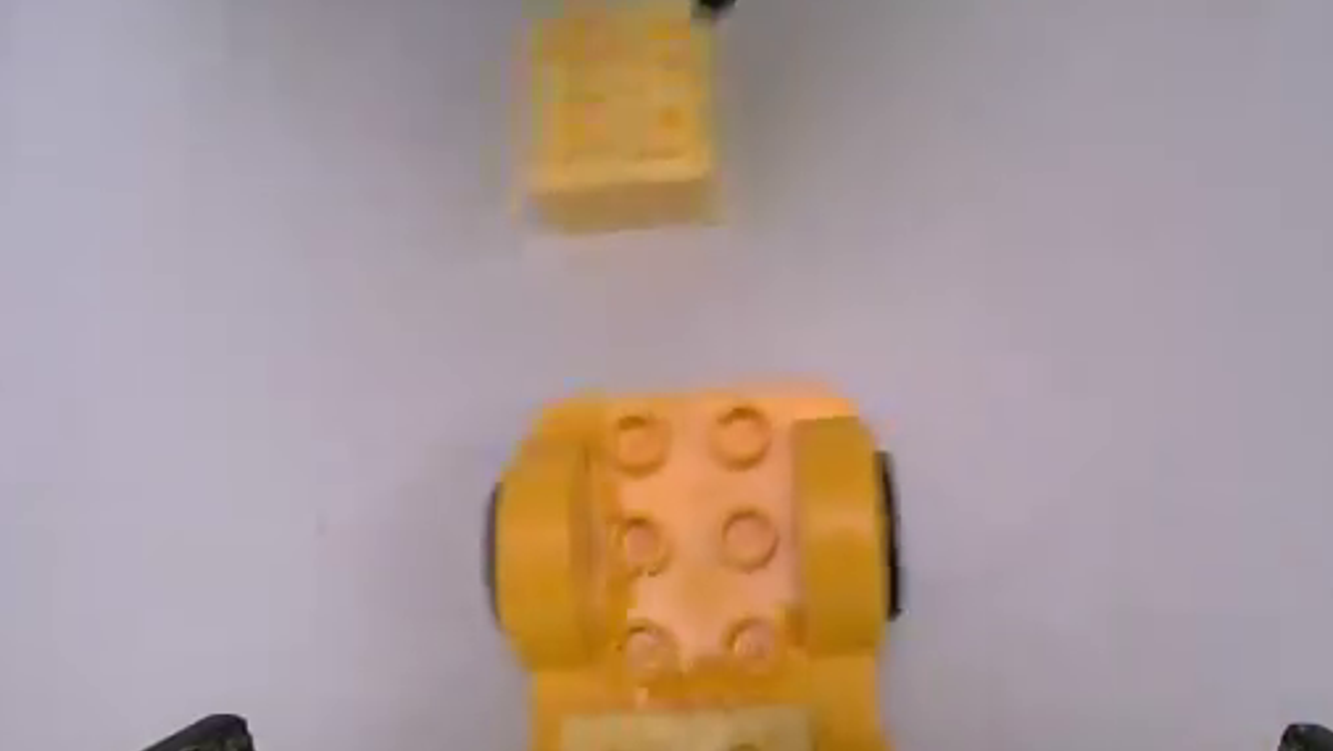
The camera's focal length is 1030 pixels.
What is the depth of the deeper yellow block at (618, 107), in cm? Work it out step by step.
Real span ≈ 3.9 cm
Edges: (614, 5), (623, 228)
Span in pixels = sqrt((623 - 614)^2 + (228 - 5)^2) = 223 px
Distance from the camera = focal length * real span / span in pixels = 1030 * 3.9 / 223 = 18.0 cm
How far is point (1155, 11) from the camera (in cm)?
19.8
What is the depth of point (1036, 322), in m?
0.183
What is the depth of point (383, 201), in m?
0.197
